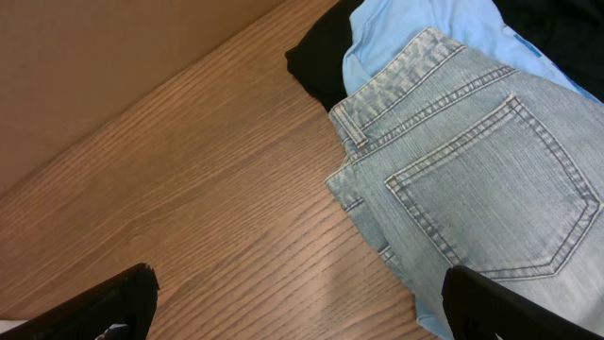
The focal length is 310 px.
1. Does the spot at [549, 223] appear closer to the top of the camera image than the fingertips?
Yes.
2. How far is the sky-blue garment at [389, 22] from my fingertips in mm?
301 millimetres.
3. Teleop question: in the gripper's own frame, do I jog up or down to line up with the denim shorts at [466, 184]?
Down.
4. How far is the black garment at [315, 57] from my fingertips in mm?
295 millimetres.
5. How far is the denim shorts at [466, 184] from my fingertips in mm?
215 millimetres.
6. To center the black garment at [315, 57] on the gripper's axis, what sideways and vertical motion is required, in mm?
Right by 16 millimetres and up by 43 millimetres.
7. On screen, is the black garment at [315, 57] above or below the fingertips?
Above.
